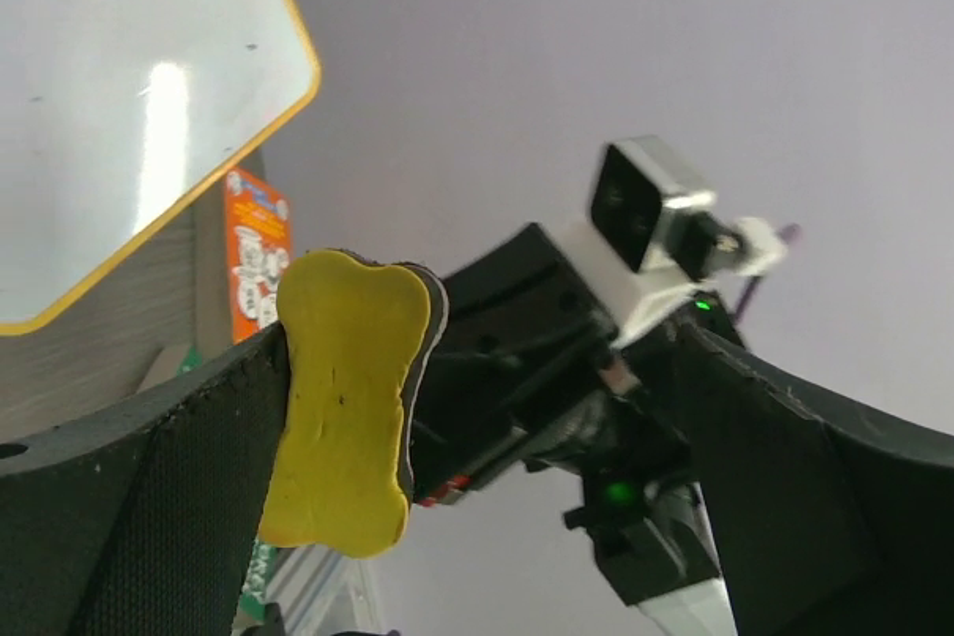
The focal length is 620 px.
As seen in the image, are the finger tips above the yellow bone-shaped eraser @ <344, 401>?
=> Yes.
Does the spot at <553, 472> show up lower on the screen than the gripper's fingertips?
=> Yes.
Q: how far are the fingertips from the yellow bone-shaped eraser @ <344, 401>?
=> Approx. 38 mm.
